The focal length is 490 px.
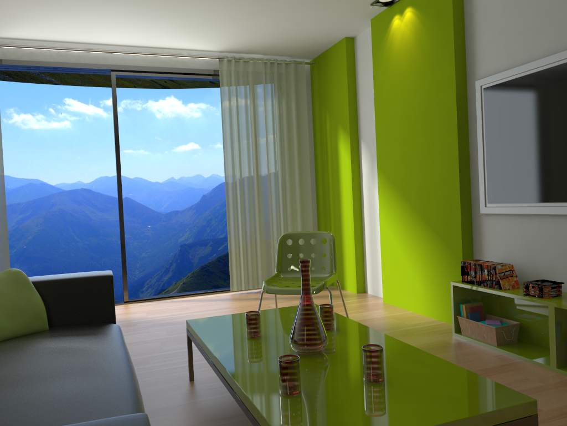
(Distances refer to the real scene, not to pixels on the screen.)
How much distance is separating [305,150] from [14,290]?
12.2ft

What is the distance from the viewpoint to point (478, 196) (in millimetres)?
3532

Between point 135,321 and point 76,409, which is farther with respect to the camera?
point 135,321

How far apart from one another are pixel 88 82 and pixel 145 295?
4.86 m

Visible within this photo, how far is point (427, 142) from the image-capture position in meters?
3.88

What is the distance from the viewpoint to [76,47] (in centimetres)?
494

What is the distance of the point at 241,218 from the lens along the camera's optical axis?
213 inches

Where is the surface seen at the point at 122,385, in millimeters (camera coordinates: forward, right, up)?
(1814, -594, -637)

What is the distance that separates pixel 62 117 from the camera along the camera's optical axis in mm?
10505

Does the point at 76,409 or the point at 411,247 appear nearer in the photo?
the point at 76,409

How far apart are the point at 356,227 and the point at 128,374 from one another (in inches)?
135

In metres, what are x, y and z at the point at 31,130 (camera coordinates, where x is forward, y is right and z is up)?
(10.21, -5.23, 1.71)

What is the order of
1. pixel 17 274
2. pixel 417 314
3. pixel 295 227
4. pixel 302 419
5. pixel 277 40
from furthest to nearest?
pixel 295 227 > pixel 277 40 > pixel 417 314 > pixel 17 274 > pixel 302 419

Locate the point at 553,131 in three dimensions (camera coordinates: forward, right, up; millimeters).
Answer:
(2892, 1593, 478)

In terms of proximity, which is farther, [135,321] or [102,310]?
[135,321]

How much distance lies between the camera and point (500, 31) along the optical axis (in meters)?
3.27

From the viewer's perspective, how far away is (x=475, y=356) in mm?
2977

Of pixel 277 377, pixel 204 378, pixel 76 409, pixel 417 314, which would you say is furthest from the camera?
pixel 417 314

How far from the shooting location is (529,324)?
313 centimetres

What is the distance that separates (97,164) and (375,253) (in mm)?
7879

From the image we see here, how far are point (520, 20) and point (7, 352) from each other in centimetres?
342

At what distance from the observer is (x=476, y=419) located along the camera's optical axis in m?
1.45

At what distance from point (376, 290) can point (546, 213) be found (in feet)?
7.19
